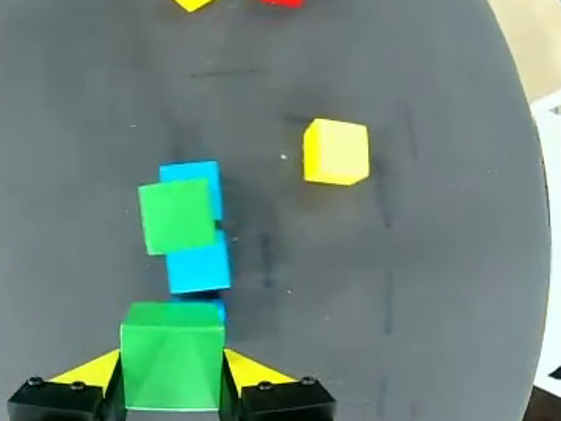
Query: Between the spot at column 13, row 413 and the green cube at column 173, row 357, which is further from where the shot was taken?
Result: the green cube at column 173, row 357
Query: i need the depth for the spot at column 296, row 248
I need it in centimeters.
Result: 20.2 centimeters
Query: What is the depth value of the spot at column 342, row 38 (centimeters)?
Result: 22.4 centimeters
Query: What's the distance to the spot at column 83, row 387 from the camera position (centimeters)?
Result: 6.0 centimeters
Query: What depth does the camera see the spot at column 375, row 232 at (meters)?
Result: 0.213 meters
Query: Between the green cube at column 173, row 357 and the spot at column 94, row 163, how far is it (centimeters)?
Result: 15.0 centimeters
